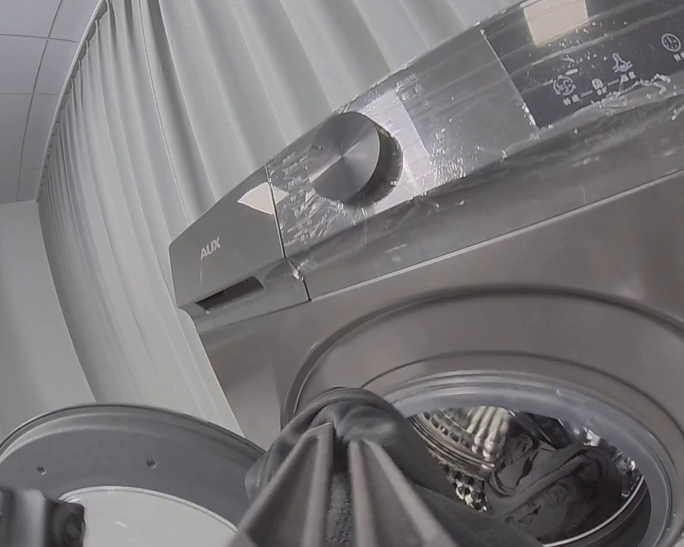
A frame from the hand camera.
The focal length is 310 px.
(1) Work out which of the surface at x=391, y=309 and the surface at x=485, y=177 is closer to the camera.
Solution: the surface at x=485, y=177
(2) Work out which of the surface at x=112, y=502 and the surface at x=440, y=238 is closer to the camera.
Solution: the surface at x=440, y=238
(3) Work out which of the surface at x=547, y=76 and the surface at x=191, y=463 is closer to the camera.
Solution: the surface at x=547, y=76
